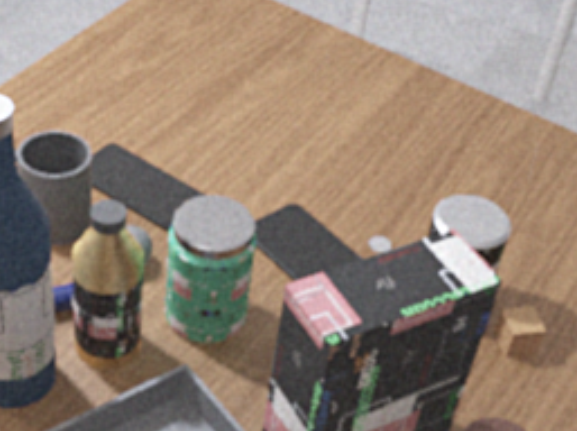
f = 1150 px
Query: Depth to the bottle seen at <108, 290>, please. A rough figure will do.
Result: I'd say 98 centimeters.
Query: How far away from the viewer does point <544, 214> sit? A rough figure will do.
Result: Around 128 centimeters.
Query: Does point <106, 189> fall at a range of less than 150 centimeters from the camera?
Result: yes
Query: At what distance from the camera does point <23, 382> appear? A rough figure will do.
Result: 98 centimeters or so.
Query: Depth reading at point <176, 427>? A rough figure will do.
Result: 101 centimeters, roughly.
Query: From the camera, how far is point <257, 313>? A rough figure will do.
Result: Roughly 112 centimeters.
